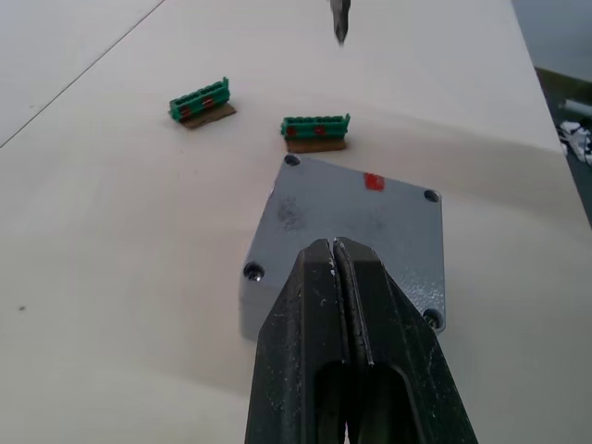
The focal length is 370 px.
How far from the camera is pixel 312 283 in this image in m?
0.07

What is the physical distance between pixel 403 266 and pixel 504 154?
0.599 feet

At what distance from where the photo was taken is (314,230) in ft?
0.46

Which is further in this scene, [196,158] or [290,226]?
[196,158]

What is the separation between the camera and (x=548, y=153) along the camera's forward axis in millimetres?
271

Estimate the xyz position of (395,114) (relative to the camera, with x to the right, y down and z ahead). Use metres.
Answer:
(0.075, -0.081, 0.276)

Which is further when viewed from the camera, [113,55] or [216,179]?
[113,55]

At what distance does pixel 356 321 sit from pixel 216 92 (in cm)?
21.9

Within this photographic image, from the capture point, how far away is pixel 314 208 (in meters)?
0.15

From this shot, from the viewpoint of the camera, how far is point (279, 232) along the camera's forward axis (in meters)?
0.14

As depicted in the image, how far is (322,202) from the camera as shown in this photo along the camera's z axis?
152 millimetres

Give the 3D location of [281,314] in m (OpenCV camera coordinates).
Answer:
(-0.003, 0.018, 0.069)

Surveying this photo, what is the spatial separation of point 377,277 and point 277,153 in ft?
0.58

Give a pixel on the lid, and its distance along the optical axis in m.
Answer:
[357,222], 0.146 m

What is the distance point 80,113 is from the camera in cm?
23.5

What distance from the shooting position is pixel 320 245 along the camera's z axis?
0.09 metres

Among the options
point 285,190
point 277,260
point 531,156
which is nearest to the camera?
point 277,260

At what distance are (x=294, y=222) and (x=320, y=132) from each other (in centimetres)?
11.4
